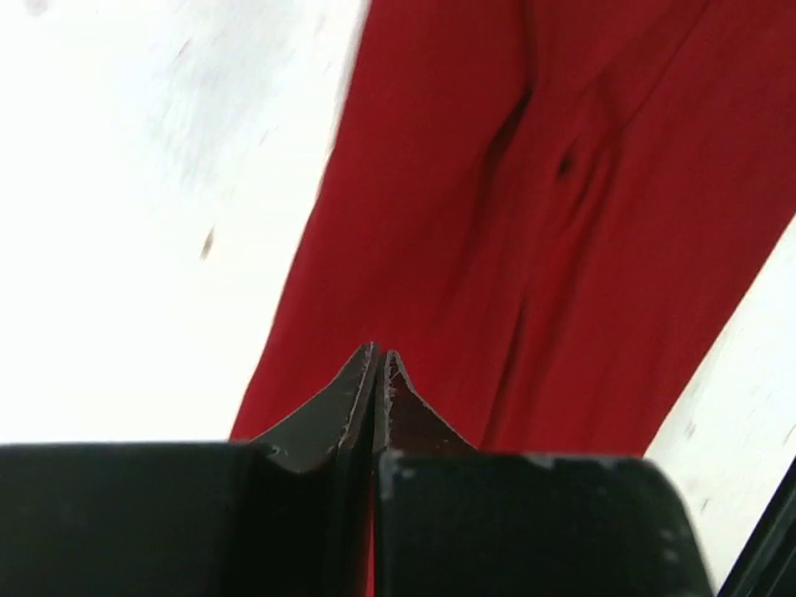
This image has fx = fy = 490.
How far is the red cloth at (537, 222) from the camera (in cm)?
24.5
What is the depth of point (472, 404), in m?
0.263
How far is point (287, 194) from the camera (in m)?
0.240
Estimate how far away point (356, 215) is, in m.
0.238
